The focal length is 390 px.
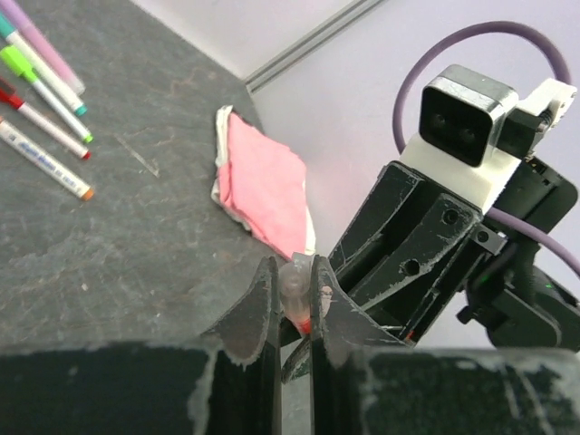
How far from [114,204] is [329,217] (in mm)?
463

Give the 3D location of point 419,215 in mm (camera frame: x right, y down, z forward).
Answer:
(70, -1, 209)

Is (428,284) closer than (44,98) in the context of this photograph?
Yes

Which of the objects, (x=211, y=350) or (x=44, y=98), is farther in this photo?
(x=44, y=98)

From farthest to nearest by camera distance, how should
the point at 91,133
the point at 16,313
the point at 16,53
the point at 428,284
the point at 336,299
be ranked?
the point at 91,133 → the point at 16,53 → the point at 16,313 → the point at 428,284 → the point at 336,299

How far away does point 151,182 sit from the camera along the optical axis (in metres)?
0.476

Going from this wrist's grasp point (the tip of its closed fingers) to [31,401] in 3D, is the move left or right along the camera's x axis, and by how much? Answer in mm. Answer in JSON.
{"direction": "left", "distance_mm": 24}

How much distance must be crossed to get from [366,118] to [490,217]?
22.32 inches

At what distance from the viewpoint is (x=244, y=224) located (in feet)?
1.931

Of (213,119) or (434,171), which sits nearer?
(434,171)

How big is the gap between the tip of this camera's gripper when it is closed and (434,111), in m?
0.122

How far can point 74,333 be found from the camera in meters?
0.320

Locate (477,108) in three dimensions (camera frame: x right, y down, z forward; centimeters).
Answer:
(9.1, -5.3, 18.7)

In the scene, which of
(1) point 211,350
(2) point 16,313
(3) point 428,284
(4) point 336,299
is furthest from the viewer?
(2) point 16,313

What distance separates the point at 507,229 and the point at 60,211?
0.368 meters

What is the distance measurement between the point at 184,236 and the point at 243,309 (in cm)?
40.7

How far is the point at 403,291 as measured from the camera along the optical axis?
0.210 meters

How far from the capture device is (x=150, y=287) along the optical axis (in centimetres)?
40.6

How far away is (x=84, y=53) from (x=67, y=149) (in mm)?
159

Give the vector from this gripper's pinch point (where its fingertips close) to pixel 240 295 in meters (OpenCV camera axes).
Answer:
(-0.069, 0.086, 0.377)

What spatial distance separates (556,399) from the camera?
1.19 inches

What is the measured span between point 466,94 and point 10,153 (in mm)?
362

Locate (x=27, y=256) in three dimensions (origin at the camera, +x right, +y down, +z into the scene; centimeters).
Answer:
(-20.8, 3.1, 31.6)

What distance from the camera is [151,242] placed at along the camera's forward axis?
434mm

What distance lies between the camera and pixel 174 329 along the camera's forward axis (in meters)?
0.405

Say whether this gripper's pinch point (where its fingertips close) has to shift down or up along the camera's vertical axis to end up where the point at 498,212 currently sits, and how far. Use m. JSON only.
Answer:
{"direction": "up", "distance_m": 0.022}

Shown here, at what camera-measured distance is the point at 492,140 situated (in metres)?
0.198
